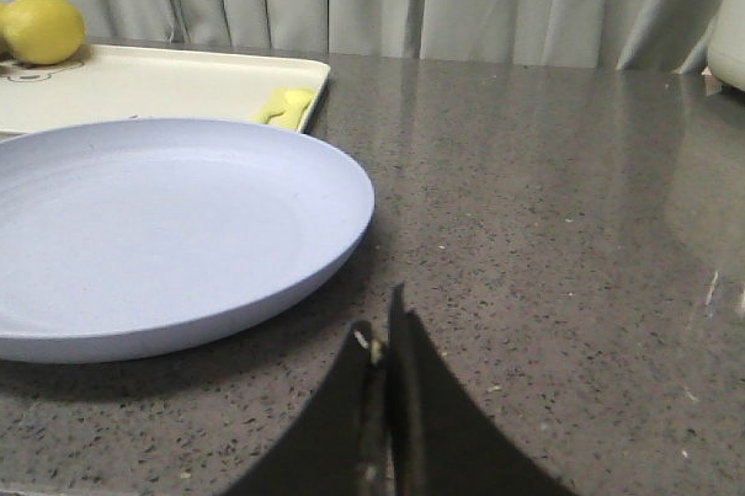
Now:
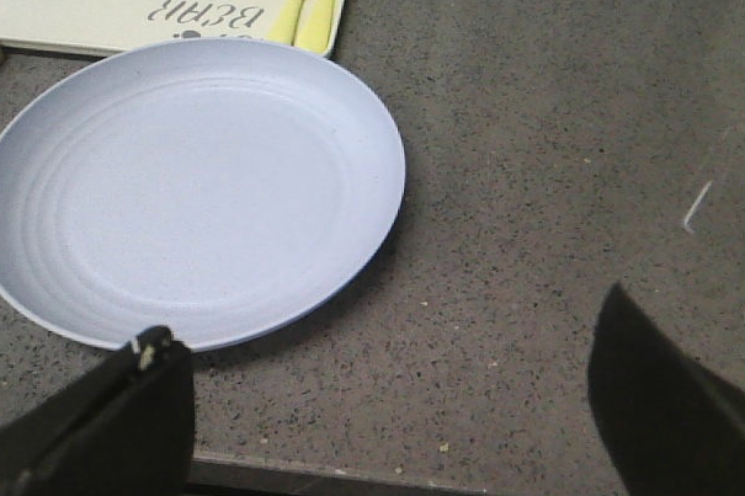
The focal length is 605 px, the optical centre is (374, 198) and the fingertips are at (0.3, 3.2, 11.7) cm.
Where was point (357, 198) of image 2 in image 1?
[321, 238]
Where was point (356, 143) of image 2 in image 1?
[321, 198]
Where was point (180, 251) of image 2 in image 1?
[106, 285]
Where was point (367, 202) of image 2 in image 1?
[332, 237]
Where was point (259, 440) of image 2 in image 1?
[178, 474]
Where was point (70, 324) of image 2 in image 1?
out of view
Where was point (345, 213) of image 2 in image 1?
[307, 252]
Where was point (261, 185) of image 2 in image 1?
[213, 235]
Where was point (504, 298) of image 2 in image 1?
[498, 327]
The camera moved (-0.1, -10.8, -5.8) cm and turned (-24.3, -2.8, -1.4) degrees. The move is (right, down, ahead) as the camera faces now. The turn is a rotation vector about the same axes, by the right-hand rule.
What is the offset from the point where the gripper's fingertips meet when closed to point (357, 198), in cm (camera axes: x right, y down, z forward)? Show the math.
Match in image 1: (321, 238)
Lens distortion: small
Without the rotation = (321, 238) rotated by (24.3, 2.8, 1.4) degrees = (351, -29)
Parallax in y = -29 - 198 = -227 px
Pixels from centre = -29 - 198 = -227 px
Depth = (focal length * move down - pixels from centre * move ahead) / parallax = (605 * (-10.8) - (-227) * (-5.8)) / (-227) = (-6534 - 1316.6) / (-227) = -7850.6 / (-227) = 34.6 cm
Right of the camera = (x - centre x) * depth / focal length = (357 - 374) * 34.6 / 605 = -1.0 cm
Down from the camera = (y - centre y) * depth / focal length = (198 - 198) * 34.6 / 605 = 0.0 cm
From the fingertips = (right, down, depth) - fingertips = (-1.0, 0.0, 34.6) - (0.3, 3.2, 11.7) = (-1.3, -3.2, 22.9) cm
Between the fingers? no
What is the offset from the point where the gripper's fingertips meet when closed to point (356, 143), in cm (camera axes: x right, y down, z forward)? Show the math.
Match in image 1: (321, 198)
Lens distortion: small
Without the rotation = (321, 198) rotated by (24.3, 2.8, 1.4) degrees = (351, -76)
Parallax in y = -76 - 143 = -219 px
Pixels from centre = -76 - 198 = -274 px
Depth = (focal length * move down - pixels from centre * move ahead) / parallax = (605 * (-10.8) - (-274) * (-5.8)) / (-219) = (-6534 - 1589.2) / (-219) = -8123.2 / (-219) = 37.1 cm
Right of the camera = (x - centre x) * depth / focal length = (356 - 374) * 37.1 / 605 = -1.1 cm
Down from the camera = (y - centre y) * depth / focal length = (143 - 198) * 37.1 / 605 = -3.4 cm
From the fingertips = (right, down, depth) - fingertips = (-1.1, -3.4, 37.1) - (0.3, 3.2, 11.7) = (-1.4, -6.6, 25.4) cm
Between the fingers? no
